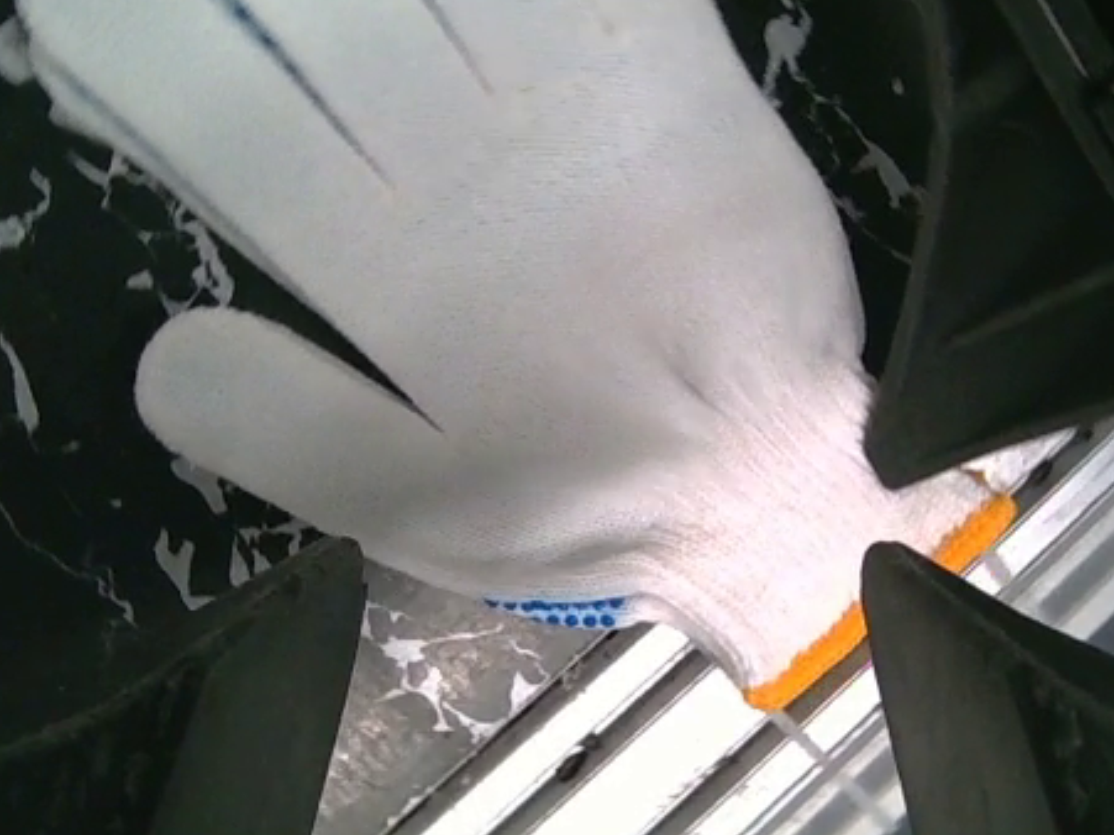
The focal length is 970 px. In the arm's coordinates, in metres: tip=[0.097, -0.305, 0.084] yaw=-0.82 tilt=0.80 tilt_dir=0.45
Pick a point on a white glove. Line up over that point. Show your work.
White glove: pixel (433, 72)
Where the gripper would land: (530, 493)
Gap right in the picture ~ -0.019 m
Gap up in the picture ~ 0.088 m
Picture right, in the arm's axes = (cos(yaw), sin(yaw)) = (cos(-0.82), sin(-0.82)) = (0.682, -0.731)
Picture up, in the arm's axes = (-sin(yaw), cos(yaw)) = (0.731, 0.682)
Move = gap right * picture right + gap up * picture up = -0.019 * (0.682, -0.731) + 0.088 * (0.731, 0.682) = (0.051, 0.074) m
New position = tip + move = (0.097, -0.305) + (0.051, 0.074) = (0.148, -0.231) m
Distance to move = sqrt(0.051**2 + 0.074**2) = 0.090 m
Lined up to begin with (within 0.02 m)? 0.090 >= 0.02, so no
